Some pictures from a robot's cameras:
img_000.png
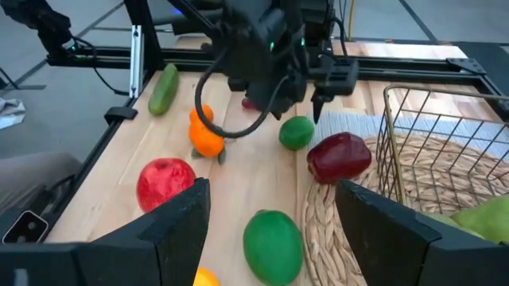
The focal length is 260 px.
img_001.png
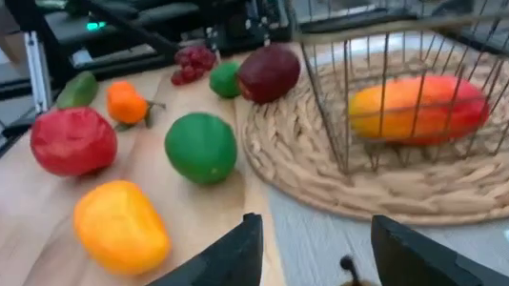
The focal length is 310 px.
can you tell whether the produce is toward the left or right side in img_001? left
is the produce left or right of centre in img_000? right
